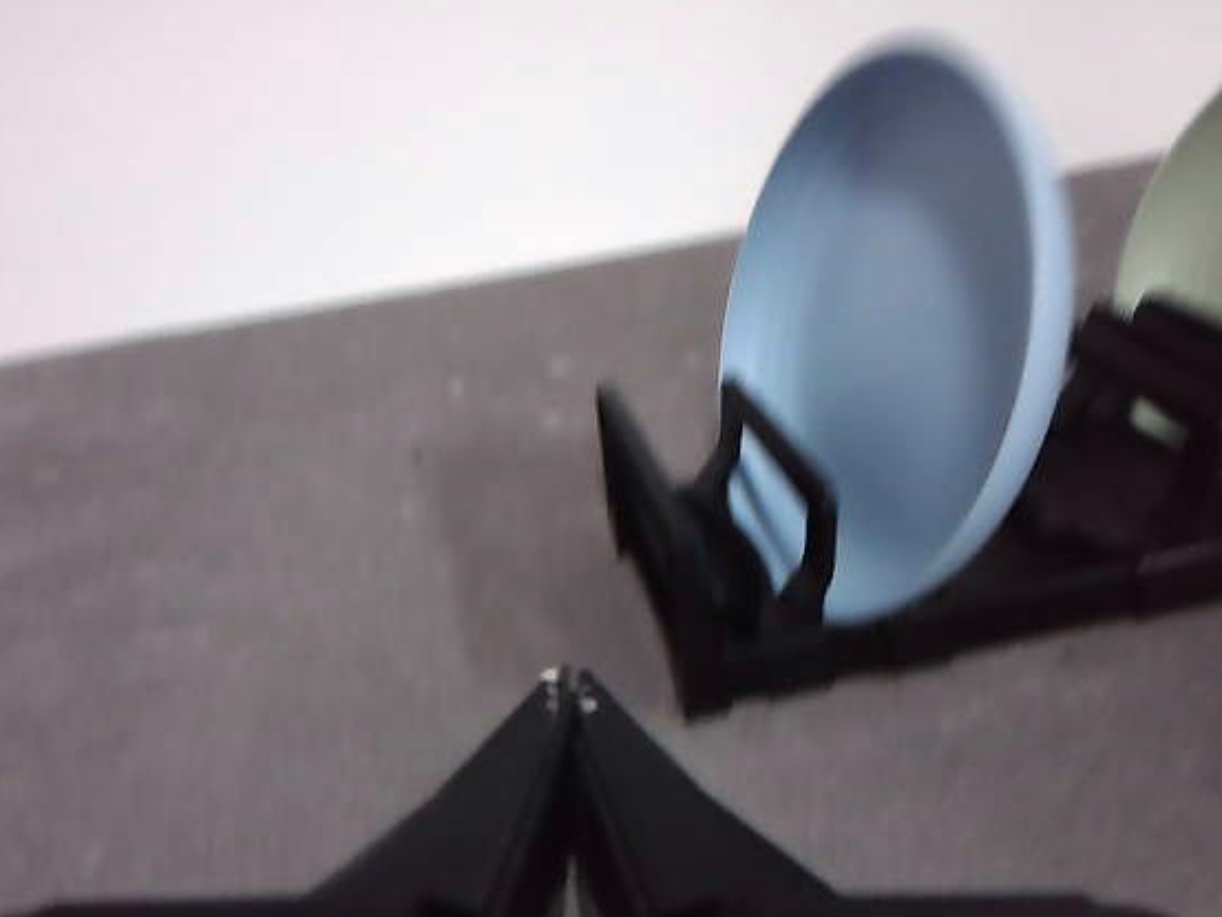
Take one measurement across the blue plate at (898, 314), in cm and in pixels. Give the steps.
Real size ≈ 18.3 cm
Edge pixels: (843, 622), (947, 51)
Size in the image = √((947 − 843)² + (622 − 51)²) = 580 px
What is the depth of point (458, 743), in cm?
35.3
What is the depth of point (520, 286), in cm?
74.7
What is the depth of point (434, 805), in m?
0.094
